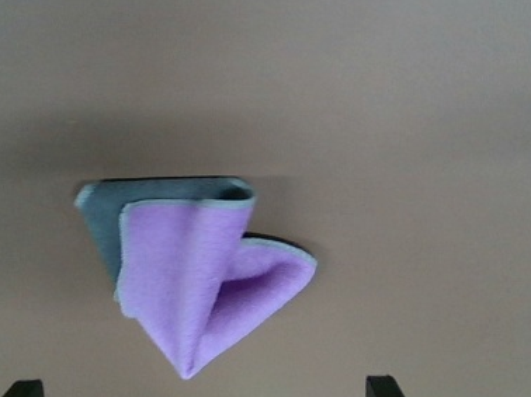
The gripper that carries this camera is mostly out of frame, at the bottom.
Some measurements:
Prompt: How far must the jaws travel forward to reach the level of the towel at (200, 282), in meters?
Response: Around 0.182 m to go.

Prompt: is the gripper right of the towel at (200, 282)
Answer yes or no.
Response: yes

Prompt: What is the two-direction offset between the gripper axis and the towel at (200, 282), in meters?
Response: The gripper should go 0.016 m left and 0.022 m down.

